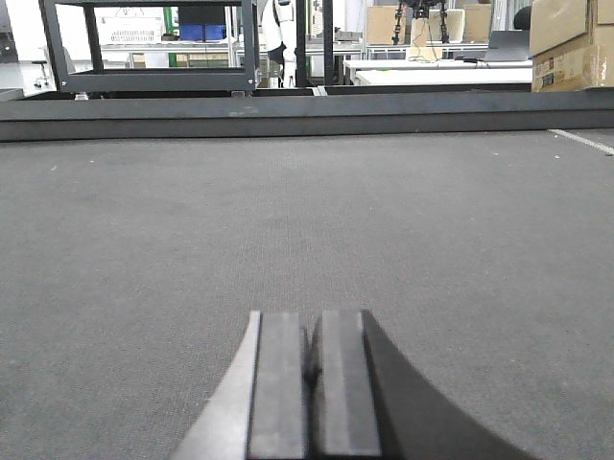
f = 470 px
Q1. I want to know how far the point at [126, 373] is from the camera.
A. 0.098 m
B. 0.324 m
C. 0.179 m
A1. B

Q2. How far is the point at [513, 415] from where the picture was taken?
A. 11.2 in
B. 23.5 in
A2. A

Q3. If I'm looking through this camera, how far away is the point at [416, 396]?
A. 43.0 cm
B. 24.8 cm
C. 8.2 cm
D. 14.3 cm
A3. C

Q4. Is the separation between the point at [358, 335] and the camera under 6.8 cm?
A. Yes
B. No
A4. B

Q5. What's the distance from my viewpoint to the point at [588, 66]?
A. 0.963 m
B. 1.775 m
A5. A

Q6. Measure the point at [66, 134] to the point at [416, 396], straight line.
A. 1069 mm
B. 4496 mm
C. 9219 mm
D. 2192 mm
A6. A

